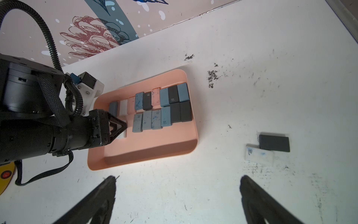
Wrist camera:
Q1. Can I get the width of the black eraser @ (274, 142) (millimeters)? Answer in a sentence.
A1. The span of the black eraser @ (274, 142) from edge to edge is 27 mm.

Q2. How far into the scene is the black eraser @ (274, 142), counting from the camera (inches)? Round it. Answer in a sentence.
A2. The black eraser @ (274, 142) lies at roughly 9 in from the camera.

